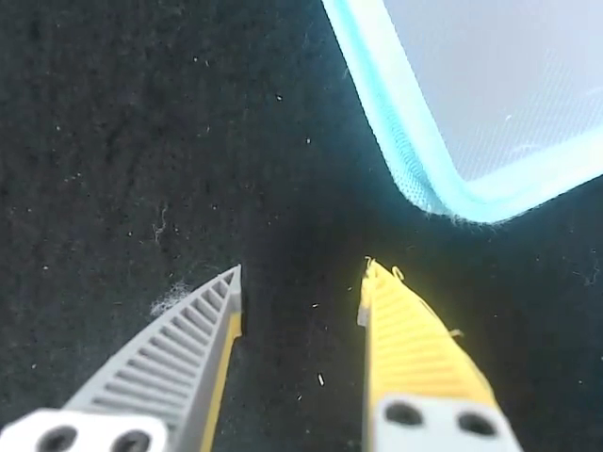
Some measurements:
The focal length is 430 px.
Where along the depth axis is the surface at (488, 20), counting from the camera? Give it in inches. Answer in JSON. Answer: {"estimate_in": 6.4}
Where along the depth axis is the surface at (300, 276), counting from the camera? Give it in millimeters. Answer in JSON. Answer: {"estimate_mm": 160}
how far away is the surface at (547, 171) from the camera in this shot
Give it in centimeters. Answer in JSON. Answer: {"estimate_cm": 15.4}
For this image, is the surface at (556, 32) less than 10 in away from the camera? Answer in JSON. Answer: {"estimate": true}
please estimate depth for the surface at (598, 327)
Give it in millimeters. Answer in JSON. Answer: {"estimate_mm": 174}
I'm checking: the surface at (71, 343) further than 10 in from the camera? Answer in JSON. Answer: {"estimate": false}
